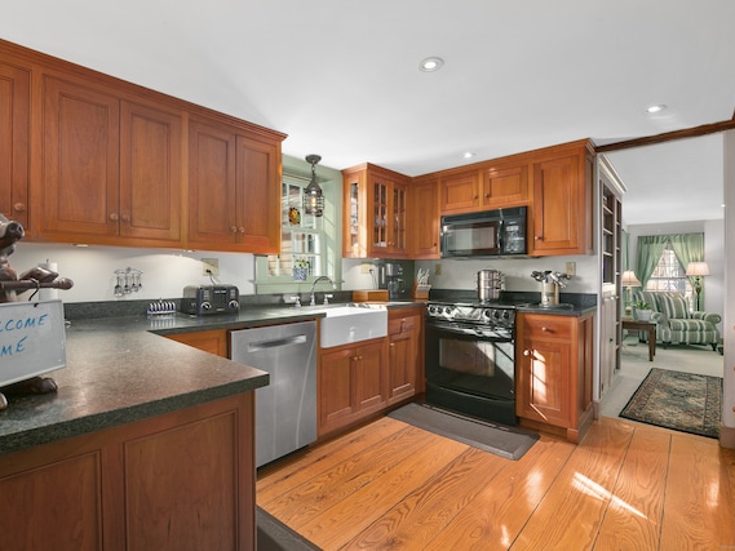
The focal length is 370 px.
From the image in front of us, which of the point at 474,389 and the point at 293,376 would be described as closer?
the point at 293,376

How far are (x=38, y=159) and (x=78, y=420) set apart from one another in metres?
1.69

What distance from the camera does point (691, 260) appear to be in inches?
288

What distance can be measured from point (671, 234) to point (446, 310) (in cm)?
694

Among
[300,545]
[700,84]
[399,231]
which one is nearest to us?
[300,545]

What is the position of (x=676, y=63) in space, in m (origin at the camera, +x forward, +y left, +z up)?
(1.92, -1.54, 1.06)

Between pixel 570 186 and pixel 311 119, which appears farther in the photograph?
pixel 570 186

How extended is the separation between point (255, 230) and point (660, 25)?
2.37m

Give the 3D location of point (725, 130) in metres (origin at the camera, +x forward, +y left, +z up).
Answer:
(2.64, -2.45, 0.99)

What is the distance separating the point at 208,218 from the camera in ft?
7.70

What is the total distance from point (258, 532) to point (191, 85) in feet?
7.64

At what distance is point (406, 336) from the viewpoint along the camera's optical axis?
339 cm

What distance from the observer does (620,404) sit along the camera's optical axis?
11.7ft

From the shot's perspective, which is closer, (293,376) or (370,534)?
(370,534)

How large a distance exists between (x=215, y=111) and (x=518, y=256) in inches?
106

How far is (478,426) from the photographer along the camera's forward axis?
2998mm

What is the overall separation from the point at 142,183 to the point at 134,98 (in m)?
0.47

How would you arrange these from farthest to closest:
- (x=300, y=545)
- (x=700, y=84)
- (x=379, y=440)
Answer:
1. (x=379, y=440)
2. (x=700, y=84)
3. (x=300, y=545)

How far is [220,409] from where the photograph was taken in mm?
954

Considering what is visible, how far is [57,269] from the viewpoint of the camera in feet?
6.54

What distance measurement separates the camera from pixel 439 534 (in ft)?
5.87

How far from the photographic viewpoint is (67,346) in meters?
1.36

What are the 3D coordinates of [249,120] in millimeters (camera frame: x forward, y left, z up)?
(2486, 794, 1042)
